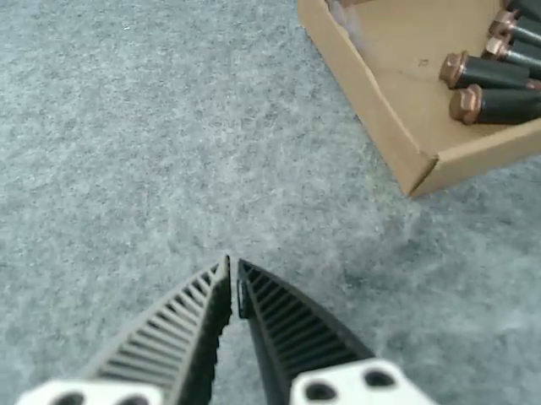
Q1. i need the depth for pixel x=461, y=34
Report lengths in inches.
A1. 10.4

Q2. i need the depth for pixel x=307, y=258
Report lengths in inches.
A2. 8.1

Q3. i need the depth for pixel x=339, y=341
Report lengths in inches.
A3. 3.5

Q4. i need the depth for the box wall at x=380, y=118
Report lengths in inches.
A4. 8.3

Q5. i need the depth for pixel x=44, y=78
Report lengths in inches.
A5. 10.0

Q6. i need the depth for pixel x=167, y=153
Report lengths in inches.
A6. 8.9

